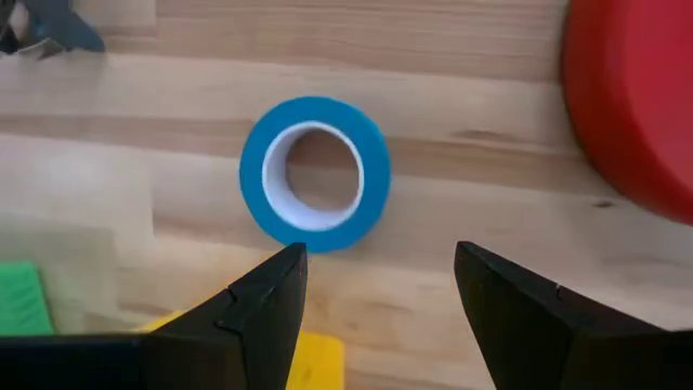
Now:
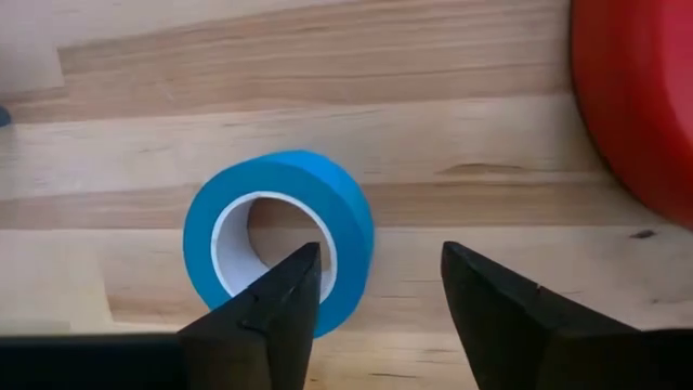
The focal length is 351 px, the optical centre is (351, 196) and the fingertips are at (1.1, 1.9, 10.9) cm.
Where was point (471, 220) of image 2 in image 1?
[471, 177]
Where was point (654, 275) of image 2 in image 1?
[608, 240]
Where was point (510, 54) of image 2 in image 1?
[513, 48]
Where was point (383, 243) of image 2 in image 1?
[397, 189]
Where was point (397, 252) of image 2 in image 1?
[408, 198]
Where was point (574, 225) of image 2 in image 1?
[549, 191]
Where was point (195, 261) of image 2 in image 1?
[249, 186]
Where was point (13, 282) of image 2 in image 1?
[75, 190]
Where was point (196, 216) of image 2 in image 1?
[250, 147]
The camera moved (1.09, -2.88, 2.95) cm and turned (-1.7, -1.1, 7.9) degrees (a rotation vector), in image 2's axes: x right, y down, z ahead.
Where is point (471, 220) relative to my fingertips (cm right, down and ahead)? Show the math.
Same point in image 1: (471, 177)
Lens distortion: small
Corrected for the turn = (471, 177) rotated by (1.7, 1.1, -7.9) degrees = (474, 149)
Parallax in y = 149 − 220 = -71 px
Pixels from centre = 149 − 196 = -47 px
Depth = (focal length × move down − pixels from centre × move ahead) / parallax = (351 × (-2.88) − (-47) × 2.95) / (-71) = (-1010.88 − (-138.65)) / (-71) = -872.23 / (-71) = 12.3 cm
Right of the camera = (x − centre x) × depth / focal length = (471 − 351) × 12.3 / 351 = 4.2 cm
Down from the camera = (y − centre y) × depth / focal length = (220 − 196) × 12.3 / 351 = 0.8 cm
Offset = (right, down, depth) − fingertips = (4.2, 0.8, 12.3) − (1.1, 1.9, 10.9) = (3.1, -1.1, 1.4) cm
If I closed now, would that point be between the fingertips? no
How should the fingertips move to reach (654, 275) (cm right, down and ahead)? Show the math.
Same point in image 1: (608, 240)
Lens distortion: small
Corrected for the turn = (608, 240) rotated by (1.7, 1.1, -7.9) degrees = (621, 193)
Parallax in y = 193 − 275 = -82 px
Pixels from centre = 193 − 196 = -3 px
Depth = (focal length × move down − pixels from centre × move ahead) / parallax = (351 × (-2.88) − (-3) × 2.95) / (-82) = (-1010.88 − (-8.85)) / (-82) = -1002.03 / (-82) = 12.2 cm
Right of the camera ≈ 10.7 cm
Down from the camera ≈ 2.8 cm
Offset = (right, down, depth) − fingertips = (10.7, 2.8, 12.2) − (1.1, 1.9, 10.9) = (9.6, 0.9, 1.3) cm
If I closed now, would that point be between the fingertips? no
